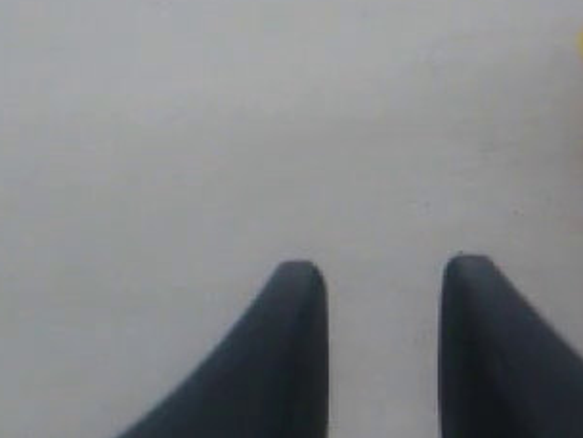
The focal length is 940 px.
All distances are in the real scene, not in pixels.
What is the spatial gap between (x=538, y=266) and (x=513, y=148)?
0.063 m

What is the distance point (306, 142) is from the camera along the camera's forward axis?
384mm

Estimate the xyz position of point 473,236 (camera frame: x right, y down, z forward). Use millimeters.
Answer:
(63, 6, 325)

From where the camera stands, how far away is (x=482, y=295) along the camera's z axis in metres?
0.105

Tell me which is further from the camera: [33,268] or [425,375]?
[33,268]

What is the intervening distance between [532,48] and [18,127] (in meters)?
0.233

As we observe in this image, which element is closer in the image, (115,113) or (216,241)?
(216,241)

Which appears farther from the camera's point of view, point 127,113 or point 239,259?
point 127,113

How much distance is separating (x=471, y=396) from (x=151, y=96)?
0.348 meters

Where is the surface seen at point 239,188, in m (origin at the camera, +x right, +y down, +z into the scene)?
(-0.020, -0.012, 0.371)

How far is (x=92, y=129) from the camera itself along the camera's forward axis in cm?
42.2

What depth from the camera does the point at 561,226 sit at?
0.319 meters

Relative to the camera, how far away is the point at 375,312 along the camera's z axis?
1.014ft

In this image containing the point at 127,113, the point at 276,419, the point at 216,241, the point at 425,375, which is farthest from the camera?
the point at 127,113

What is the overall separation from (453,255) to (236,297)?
7.6 centimetres

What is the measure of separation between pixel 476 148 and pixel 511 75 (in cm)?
5.1

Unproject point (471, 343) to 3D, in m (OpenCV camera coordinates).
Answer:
(0.019, 0.013, 0.101)

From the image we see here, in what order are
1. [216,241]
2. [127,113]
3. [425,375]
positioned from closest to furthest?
[425,375] → [216,241] → [127,113]

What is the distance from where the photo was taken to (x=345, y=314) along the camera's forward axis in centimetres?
31.2

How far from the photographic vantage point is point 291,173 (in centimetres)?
37.1

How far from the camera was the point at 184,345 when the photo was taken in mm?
317

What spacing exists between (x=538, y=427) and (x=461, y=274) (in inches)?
1.38

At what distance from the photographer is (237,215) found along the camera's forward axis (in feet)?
1.176
